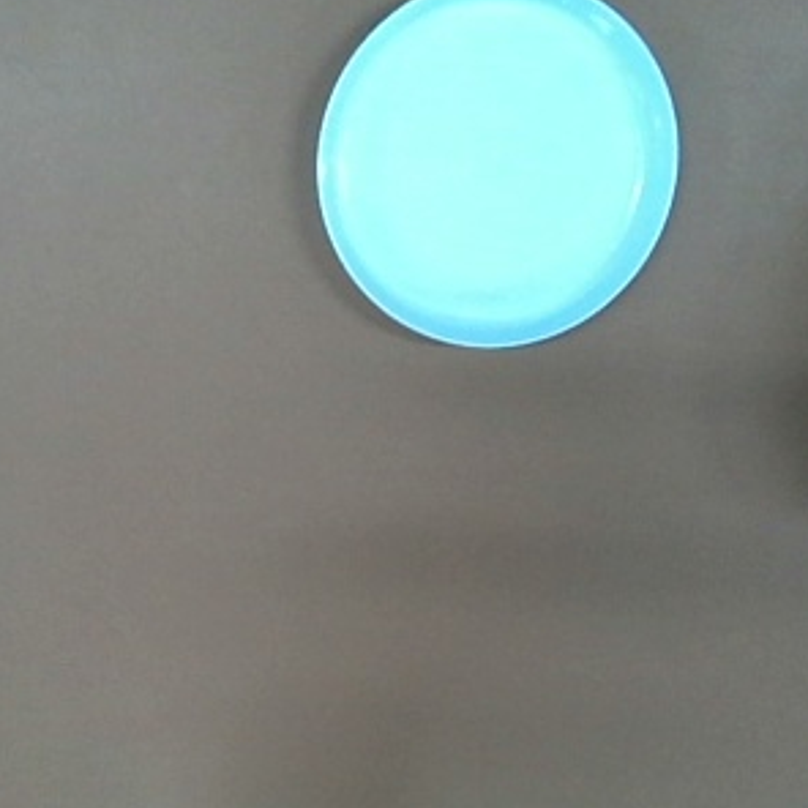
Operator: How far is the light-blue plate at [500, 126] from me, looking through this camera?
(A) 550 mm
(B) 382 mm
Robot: (A)
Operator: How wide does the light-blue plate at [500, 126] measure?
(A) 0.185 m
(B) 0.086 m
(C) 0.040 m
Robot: (A)
